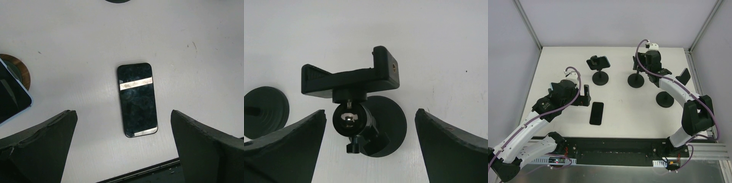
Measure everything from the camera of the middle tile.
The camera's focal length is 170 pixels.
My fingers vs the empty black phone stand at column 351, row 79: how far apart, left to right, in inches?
0.5 inches to the left.
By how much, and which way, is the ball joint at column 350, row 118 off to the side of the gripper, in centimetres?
1.6 centimetres to the left.
